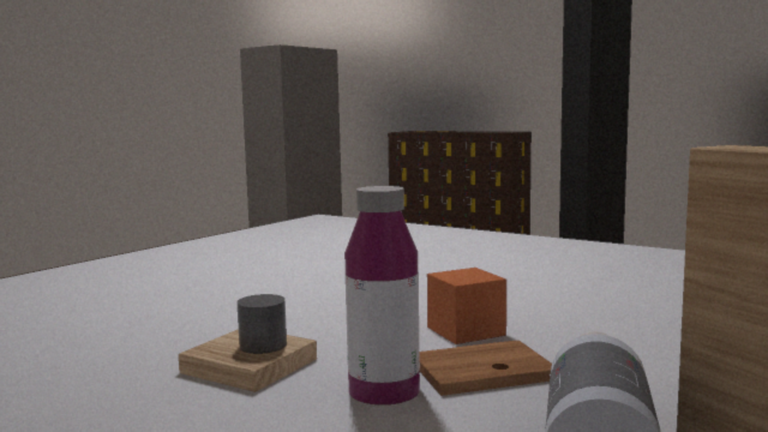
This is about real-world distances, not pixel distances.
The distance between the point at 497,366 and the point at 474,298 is 3.0 inches.
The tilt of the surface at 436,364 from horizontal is 0 degrees.
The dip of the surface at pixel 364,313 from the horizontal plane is 90 degrees.
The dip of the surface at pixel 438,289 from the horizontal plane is 90 degrees.
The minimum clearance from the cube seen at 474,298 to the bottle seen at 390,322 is 3.1 inches.
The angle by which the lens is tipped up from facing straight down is 81 degrees.
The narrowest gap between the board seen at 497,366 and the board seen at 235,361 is 2.8 inches.
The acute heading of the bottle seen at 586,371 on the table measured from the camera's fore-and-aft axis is 16 degrees.
